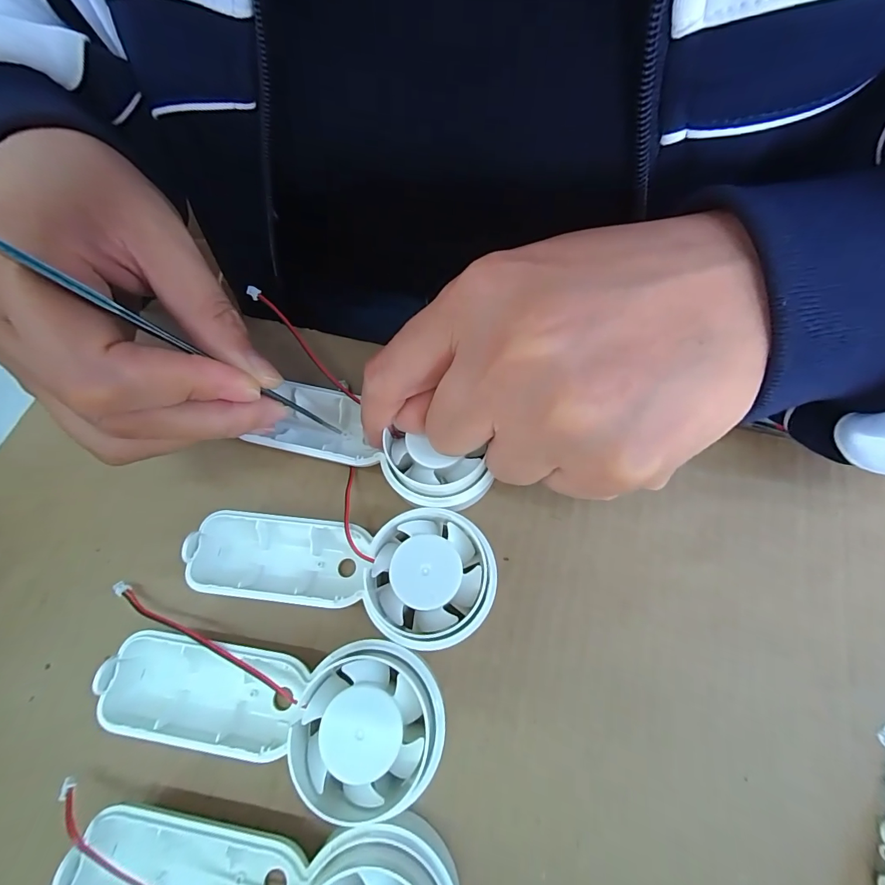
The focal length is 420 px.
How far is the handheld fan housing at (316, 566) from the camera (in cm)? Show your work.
Edge pixels: (185, 580), (498, 580)
Physical span ≈ 11.5 cm
Apparent span = 498 - 185 = 313 px
Distance = focal length * physical span / apparent span = 420 * 11.5 / 313 = 15.4 cm
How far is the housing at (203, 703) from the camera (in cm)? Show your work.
Edge pixels: (97, 721), (445, 736)
Physical span ≈ 11.3 cm
Apparent span = sqrt((445 - 97)^2 + (736 - 721)^2) = 348 px
Distance = focal length * physical span / apparent span = 420 * 11.3 / 348 = 13.6 cm
